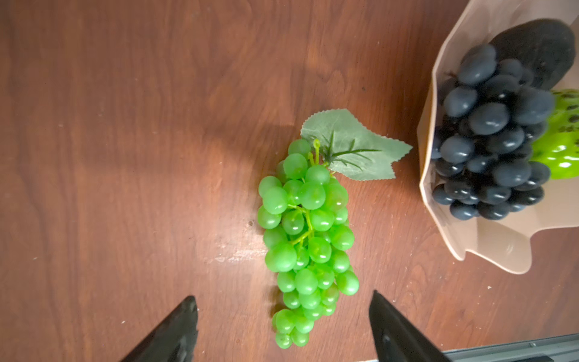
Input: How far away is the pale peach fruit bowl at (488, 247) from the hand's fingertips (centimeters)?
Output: It's 21.9 centimeters.
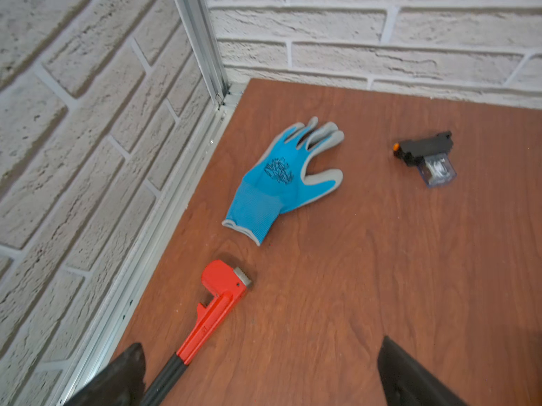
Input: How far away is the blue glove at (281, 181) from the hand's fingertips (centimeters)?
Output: It's 27.6 centimeters.
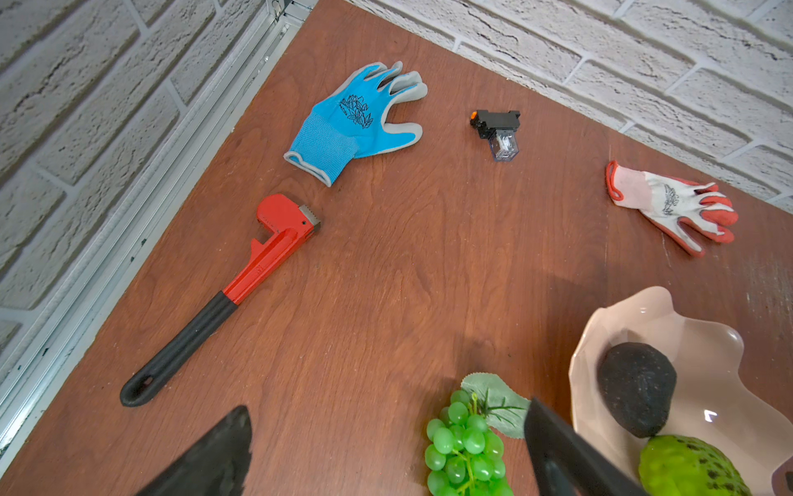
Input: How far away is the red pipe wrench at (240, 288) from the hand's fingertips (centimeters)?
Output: It's 23.5 centimeters.
